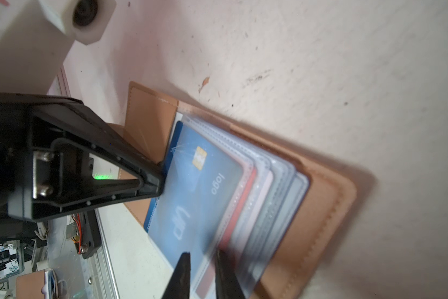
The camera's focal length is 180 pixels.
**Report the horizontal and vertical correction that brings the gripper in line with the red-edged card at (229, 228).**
0.014 meters right and 0.017 meters up

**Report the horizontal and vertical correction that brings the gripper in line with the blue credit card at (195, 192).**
0.004 meters left and 0.024 meters up

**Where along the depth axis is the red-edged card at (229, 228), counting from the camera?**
0.091 meters

